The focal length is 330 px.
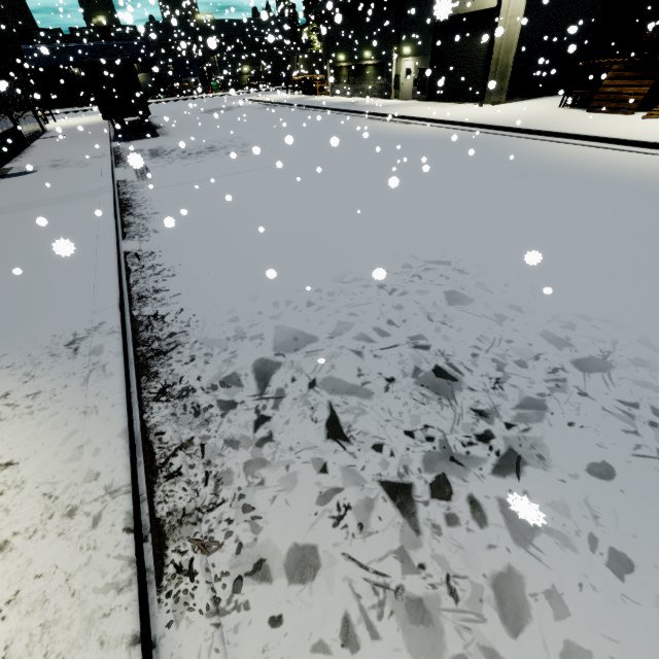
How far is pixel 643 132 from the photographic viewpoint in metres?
11.4

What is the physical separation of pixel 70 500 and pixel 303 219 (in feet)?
22.2

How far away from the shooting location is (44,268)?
20.2 ft

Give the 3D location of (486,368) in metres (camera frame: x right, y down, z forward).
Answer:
(1.81, 0.45, 3.80)

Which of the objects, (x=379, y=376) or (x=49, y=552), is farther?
(x=379, y=376)

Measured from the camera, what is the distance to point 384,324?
455 centimetres

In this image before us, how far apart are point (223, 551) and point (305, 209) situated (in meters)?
7.62

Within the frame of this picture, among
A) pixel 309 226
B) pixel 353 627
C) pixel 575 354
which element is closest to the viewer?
pixel 353 627

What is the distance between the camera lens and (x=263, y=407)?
3.59 meters

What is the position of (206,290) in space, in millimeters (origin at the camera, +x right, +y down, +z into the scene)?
(-2089, -656, 5594)

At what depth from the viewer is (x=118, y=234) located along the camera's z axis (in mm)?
7801

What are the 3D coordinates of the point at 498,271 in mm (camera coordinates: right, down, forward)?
(2791, -959, 5430)

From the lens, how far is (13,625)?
205cm

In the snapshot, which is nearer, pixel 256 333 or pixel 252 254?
pixel 256 333

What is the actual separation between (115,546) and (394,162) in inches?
495

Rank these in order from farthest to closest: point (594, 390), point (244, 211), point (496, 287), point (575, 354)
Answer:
point (244, 211), point (496, 287), point (575, 354), point (594, 390)

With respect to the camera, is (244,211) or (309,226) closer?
(309,226)

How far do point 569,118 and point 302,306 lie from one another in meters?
16.9

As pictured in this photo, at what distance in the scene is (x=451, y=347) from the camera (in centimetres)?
410

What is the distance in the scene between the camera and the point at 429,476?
288 cm

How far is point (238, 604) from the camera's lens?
227cm

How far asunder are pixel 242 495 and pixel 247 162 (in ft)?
44.6

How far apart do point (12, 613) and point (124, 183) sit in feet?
42.5
